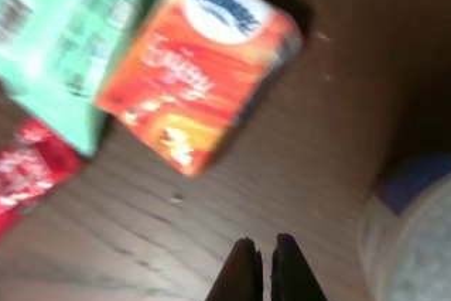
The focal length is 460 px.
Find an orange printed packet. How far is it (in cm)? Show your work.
Position in the image: (219, 38)
Opposite edges: (146, 23), (247, 103)
Span in pixels = sqrt((247 - 146)^2 + (103 - 23)^2) = 129 px
Physical span ≈ 5.2 cm
Depth = focal length * physical span / span in pixels = 460 * 5.2 / 129 = 18.5 cm
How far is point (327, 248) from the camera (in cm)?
19.7
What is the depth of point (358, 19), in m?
0.201
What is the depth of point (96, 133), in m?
0.212
